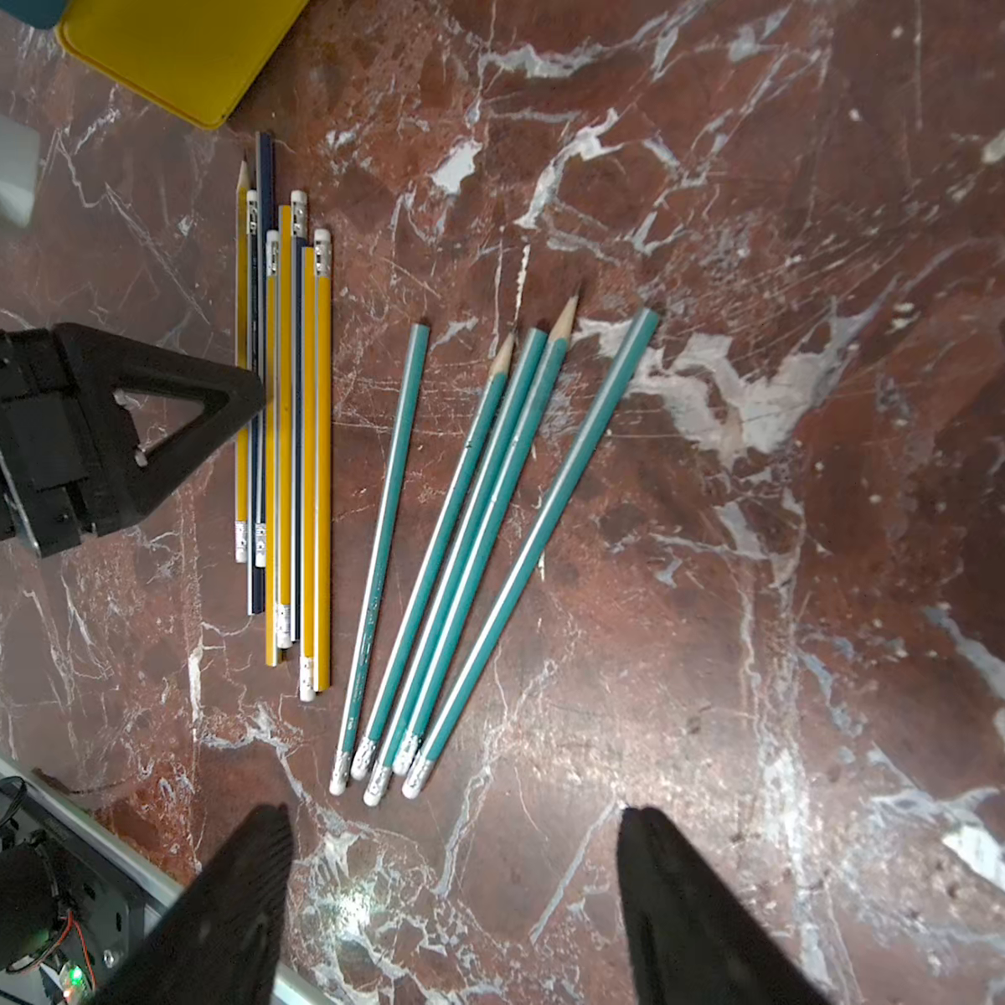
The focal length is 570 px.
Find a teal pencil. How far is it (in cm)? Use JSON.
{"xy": [646, 322], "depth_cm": 17.3}
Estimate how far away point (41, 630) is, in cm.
40.8
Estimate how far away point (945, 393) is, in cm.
14.0
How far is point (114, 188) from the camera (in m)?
0.343
